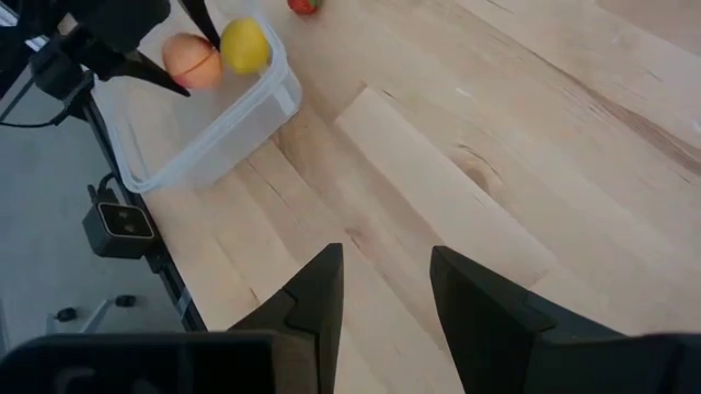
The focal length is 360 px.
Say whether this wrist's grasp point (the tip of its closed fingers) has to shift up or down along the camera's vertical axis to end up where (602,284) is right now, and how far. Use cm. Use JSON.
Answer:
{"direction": "down", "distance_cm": 2.9}

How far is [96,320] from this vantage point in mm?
1464

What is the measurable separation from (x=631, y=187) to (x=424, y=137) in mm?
130

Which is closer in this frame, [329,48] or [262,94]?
[262,94]

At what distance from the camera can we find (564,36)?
241 mm

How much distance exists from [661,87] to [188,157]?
312 millimetres

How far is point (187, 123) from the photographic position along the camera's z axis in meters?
0.370

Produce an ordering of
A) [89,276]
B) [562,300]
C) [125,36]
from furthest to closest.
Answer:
[89,276] → [125,36] → [562,300]

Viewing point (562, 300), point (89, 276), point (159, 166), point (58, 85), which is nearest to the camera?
point (562, 300)

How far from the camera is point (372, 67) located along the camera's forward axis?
0.970 ft

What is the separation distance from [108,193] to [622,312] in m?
0.431

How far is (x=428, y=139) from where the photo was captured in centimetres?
26.3

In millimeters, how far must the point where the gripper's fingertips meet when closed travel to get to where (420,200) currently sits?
154

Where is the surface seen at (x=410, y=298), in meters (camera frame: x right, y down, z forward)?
(0.043, 0.067, 0.244)

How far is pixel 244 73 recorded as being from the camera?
13.85 inches

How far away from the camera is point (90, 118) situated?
1.476 ft

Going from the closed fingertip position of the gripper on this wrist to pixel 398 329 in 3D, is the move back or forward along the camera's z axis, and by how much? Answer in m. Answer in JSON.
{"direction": "forward", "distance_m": 0.134}

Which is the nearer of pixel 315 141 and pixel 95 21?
pixel 95 21

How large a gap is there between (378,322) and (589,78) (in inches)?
8.44

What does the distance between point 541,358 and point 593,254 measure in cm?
18.9

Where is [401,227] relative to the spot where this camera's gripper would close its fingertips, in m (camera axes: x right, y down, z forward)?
(0.028, 0.000, 0.148)

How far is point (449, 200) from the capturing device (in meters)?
0.248

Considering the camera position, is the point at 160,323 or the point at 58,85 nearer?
the point at 58,85

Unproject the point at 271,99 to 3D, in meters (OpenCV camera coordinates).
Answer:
(-0.058, -0.078, 0.270)

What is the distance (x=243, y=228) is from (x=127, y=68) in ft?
0.525

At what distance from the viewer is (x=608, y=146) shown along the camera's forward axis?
0.710 feet

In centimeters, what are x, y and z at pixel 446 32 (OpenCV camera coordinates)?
(7.7, -13.2, 27.6)
